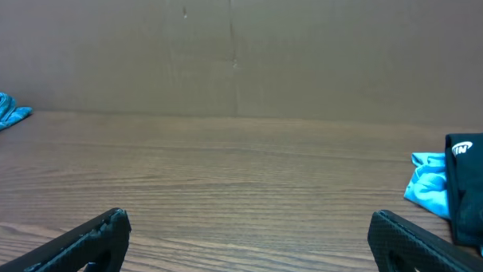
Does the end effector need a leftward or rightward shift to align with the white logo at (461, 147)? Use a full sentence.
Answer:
Relative to my fingers, the white logo at (461, 147) is on my right.
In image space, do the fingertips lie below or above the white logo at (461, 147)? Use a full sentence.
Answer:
In the photo, the fingertips are below the white logo at (461, 147).
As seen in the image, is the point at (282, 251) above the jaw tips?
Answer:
No.
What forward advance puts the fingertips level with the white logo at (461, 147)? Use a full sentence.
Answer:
The remaining forward travel before the fingers are even with the white logo at (461, 147) is 9.4 inches.
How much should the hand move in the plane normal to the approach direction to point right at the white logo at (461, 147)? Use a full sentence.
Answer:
The sideways and vertical offset from the gripper's axis to the white logo at (461, 147) is 11.4 inches right and 3.9 inches down.
